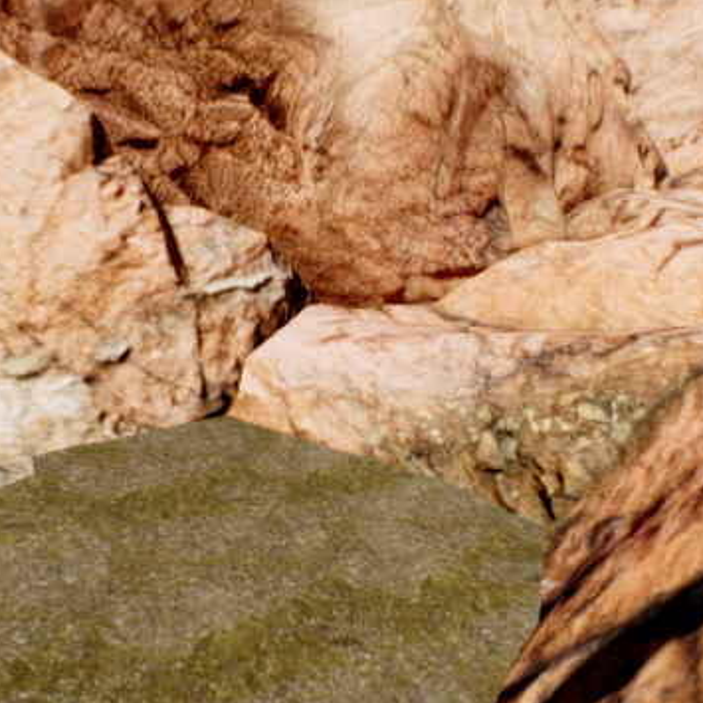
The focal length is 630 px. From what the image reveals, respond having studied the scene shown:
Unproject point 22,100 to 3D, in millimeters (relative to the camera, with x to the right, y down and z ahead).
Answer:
(-6467, -4942, 12170)

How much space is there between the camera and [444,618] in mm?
7723

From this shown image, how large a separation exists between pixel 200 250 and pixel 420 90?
5.78 metres

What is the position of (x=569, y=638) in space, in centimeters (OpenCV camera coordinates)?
(218, 288, 649)

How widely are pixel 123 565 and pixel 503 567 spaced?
5.00 metres

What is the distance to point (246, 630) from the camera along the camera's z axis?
697 cm

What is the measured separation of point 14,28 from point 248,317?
7.20 m

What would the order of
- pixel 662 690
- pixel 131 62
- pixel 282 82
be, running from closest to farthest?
1. pixel 662 690
2. pixel 131 62
3. pixel 282 82

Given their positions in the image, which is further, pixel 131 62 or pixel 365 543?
pixel 131 62

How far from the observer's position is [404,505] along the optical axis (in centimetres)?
1014

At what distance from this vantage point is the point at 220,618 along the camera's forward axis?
7061 millimetres

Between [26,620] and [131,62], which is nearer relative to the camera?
[26,620]

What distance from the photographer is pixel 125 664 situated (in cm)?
621

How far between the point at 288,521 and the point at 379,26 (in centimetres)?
1027

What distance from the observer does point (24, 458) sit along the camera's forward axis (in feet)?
30.7

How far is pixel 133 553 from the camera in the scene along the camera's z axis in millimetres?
7781

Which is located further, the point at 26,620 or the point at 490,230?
the point at 490,230

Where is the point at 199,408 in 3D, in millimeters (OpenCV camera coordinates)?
(-2896, 1077, 11893)

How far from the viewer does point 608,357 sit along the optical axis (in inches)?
380

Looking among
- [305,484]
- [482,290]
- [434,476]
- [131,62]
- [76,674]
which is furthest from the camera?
[482,290]

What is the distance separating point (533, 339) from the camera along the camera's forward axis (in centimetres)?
1097

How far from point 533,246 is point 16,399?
12.0m

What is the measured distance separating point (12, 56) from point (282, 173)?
18.9 feet
